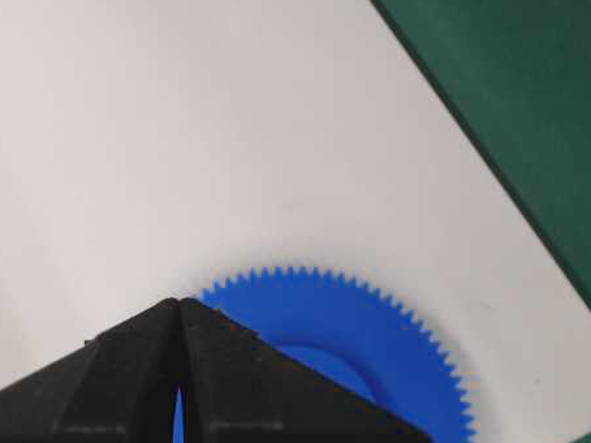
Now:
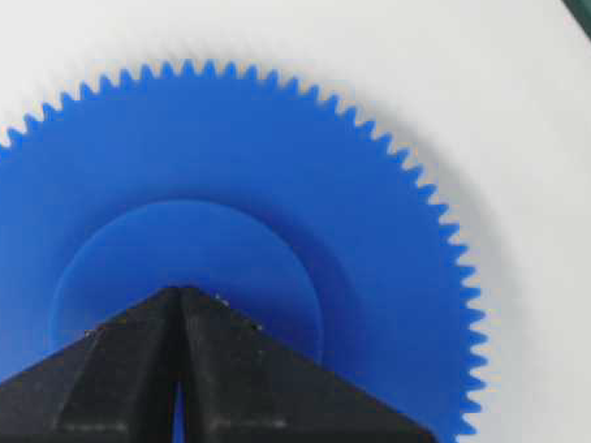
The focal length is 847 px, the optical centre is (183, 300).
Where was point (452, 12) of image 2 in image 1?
[321, 81]
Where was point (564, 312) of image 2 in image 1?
[378, 227]
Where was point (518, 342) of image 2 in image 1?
[353, 242]
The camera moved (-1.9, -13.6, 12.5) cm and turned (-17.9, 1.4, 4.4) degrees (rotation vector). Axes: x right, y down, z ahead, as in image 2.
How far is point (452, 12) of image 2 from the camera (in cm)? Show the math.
Same point in image 1: (321, 81)
Lens distortion: small
With the camera's turn undone = (321, 81) rotated by (17.9, -1.4, -4.4) degrees = (288, -247)
Parallax in y = -247 - 12 = -259 px
Pixels from centre = -247 - 300 = -547 px
Depth = (focal length * move down - pixels from centre * move ahead) / parallax = (847 * (-13.6) - (-547) * 12.5) / (-259) = (-11519.2 - (-6837.5)) / (-259) = -4681.7 / (-259) = 18.1 cm
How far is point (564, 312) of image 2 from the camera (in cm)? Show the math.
Same point in image 1: (378, 227)
Lens distortion: small
With the camera's turn undone = (378, 227) rotated by (17.9, -1.4, -4.4) degrees = (354, -71)
Parallax in y = -71 - 312 = -383 px
Pixels from centre = -71 - 300 = -371 px
Depth = (focal length * move down - pixels from centre * move ahead) / parallax = (847 * (-13.6) - (-371) * 12.5) / (-383) = (-11519.2 - (-4637.5)) / (-383) = -6881.7 / (-383) = 18.0 cm
